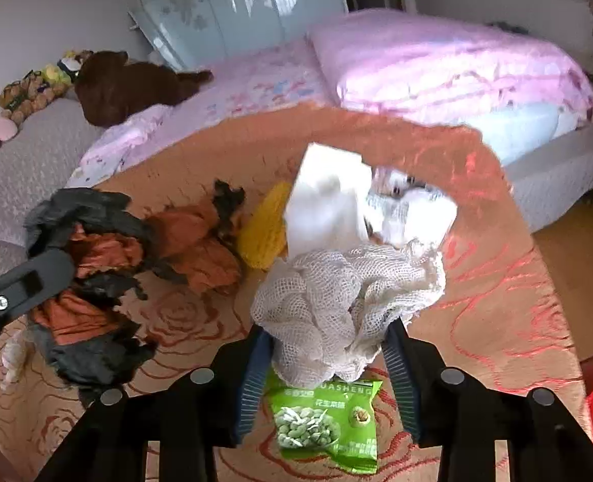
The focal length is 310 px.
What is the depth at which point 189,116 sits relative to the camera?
113.1 cm

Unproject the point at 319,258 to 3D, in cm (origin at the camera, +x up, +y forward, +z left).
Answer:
(-0.6, 10.5, -0.8)

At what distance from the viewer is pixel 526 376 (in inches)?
4.90

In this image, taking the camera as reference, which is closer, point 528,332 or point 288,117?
point 528,332

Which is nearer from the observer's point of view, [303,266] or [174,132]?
[303,266]

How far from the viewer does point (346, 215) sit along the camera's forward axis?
0.578 feet

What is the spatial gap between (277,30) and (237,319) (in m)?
3.760

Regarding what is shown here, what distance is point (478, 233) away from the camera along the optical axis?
0.203 m

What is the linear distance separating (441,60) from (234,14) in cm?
328.7

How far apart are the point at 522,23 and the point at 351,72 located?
222.3 centimetres

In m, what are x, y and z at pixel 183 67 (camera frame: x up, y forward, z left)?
(2.074, 3.189, 1.414)

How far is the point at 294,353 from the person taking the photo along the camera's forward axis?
0.335 ft

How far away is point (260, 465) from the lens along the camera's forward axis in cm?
13.5

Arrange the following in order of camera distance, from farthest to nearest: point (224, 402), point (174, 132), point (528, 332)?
point (174, 132) → point (528, 332) → point (224, 402)

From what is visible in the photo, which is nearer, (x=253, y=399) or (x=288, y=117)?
(x=253, y=399)

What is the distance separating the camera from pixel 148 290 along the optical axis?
0.253 meters

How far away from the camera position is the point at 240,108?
0.994 metres

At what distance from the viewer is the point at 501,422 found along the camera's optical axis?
0.181ft

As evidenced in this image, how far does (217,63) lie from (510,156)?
224.1cm

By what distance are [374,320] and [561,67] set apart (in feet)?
3.426

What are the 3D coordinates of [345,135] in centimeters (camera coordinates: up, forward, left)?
(12.8, 36.3, -5.8)

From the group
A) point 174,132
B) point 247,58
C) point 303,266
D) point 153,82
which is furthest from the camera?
point 247,58

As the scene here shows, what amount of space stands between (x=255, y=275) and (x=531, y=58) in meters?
0.932
